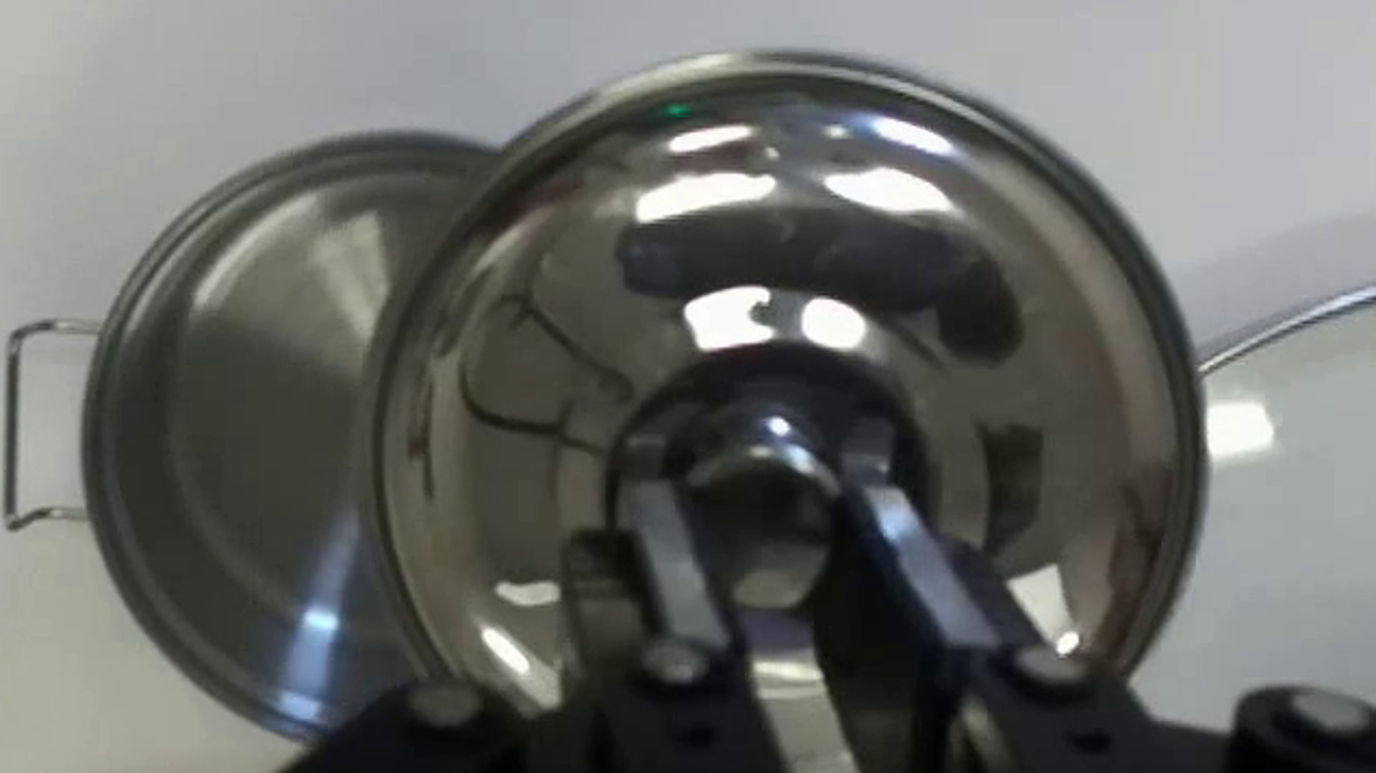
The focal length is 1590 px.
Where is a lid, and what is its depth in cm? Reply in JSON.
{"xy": [773, 339], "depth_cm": 18.1}
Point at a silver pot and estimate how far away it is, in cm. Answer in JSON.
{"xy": [239, 437], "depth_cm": 25.7}
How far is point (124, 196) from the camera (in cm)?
28.0
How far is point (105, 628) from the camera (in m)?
0.30
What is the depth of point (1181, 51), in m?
0.27
